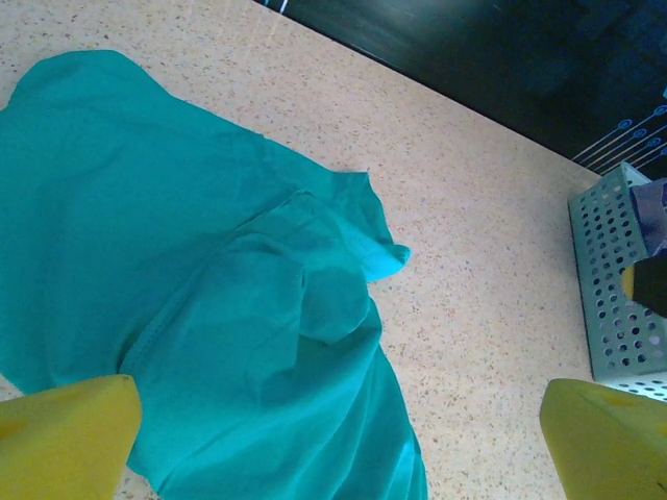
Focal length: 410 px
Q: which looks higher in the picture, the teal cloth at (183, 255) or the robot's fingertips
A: The teal cloth at (183, 255)
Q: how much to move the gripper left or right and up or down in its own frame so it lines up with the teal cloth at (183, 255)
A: 95 mm to the left and 42 mm down
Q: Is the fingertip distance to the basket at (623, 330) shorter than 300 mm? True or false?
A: False
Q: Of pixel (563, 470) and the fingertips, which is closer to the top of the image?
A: The fingertips
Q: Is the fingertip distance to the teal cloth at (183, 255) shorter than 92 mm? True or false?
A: False
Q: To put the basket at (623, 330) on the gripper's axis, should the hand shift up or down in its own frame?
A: Down
